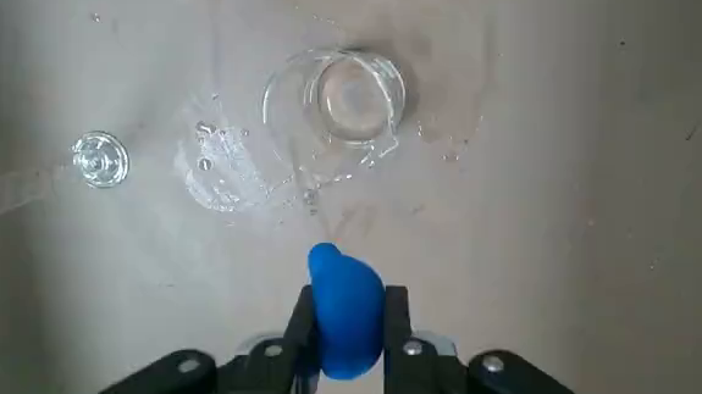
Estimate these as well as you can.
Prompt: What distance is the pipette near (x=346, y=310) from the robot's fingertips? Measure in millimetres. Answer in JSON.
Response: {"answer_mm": 26}

